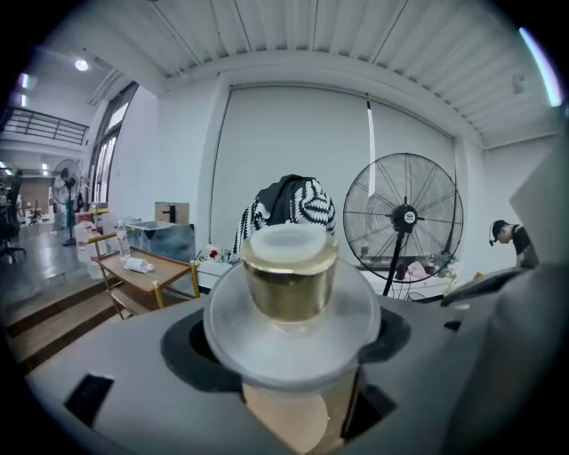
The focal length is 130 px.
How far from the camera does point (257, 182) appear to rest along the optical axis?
1299 mm

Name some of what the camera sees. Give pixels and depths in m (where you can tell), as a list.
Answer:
- small container (292,276)
- striped garment (293,203): 0.691 m
- pedestal fan (405,215): 0.629 m

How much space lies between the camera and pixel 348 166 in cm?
123.3

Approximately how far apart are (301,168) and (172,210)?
1.347 metres

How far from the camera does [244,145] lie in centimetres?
126.8

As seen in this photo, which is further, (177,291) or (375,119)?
(375,119)

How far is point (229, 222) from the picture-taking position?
1.355 meters

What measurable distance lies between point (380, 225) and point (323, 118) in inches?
49.32

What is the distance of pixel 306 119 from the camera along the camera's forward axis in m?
1.200

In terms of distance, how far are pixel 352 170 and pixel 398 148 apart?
2.393 ft

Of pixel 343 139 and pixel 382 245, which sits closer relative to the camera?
pixel 382 245

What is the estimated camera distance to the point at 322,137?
1.214 m

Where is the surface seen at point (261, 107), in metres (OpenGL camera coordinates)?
(-0.283, 1.345, -1.209)

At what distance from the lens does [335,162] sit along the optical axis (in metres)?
1.235

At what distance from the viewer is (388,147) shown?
1181 mm

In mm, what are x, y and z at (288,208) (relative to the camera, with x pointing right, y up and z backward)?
(8, 97, -694)

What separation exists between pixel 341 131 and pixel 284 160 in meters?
0.703
